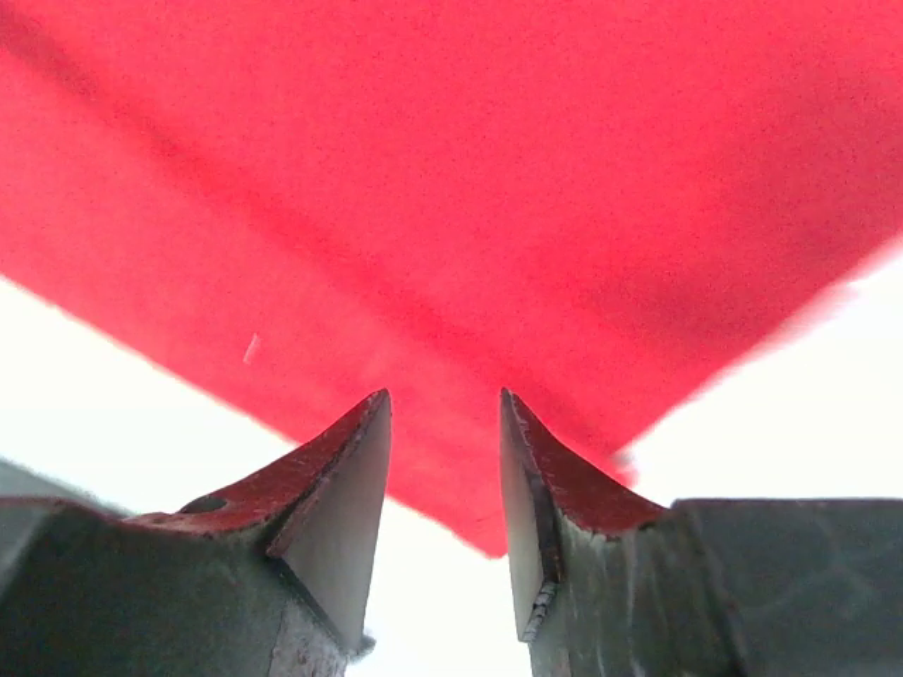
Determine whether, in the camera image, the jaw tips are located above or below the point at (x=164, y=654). above
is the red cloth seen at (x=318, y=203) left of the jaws yes
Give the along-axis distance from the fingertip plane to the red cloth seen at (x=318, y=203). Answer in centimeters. approximately 8.4 centimeters
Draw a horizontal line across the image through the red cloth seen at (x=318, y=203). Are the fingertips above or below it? below
